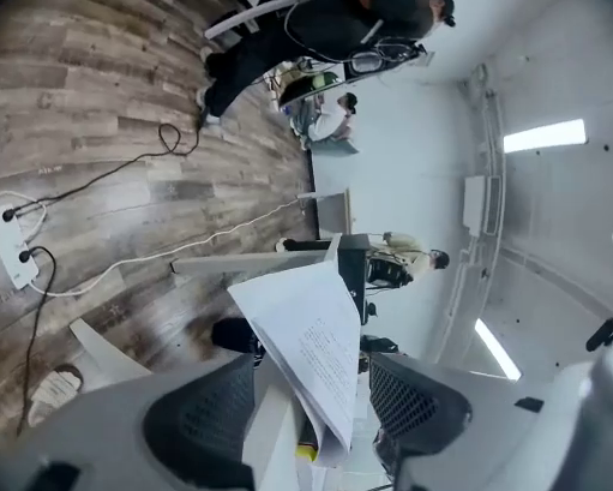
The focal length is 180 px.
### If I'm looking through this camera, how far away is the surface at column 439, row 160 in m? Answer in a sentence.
That's 2.6m.

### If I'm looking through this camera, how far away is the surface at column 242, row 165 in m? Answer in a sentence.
That's 1.3m.

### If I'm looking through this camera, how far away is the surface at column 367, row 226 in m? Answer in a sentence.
That's 3.3m.

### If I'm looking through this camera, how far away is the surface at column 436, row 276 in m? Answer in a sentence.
That's 3.2m.

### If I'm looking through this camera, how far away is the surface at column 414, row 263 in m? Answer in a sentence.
That's 1.4m.

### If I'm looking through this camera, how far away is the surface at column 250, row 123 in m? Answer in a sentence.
That's 1.4m.

